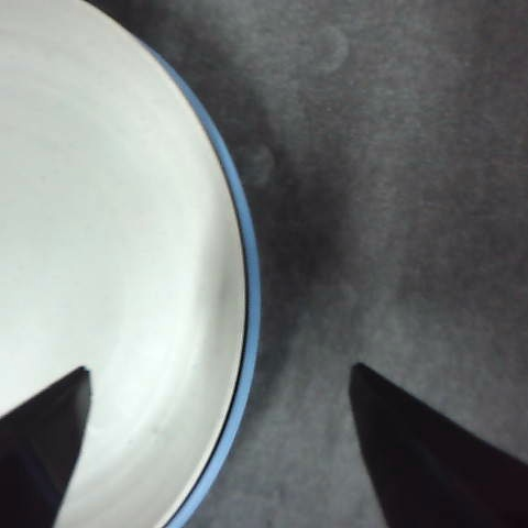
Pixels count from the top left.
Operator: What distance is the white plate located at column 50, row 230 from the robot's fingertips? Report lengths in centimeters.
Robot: 9.8 cm away.
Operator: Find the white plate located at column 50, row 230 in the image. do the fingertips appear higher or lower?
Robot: The fingertips are lower in the image.
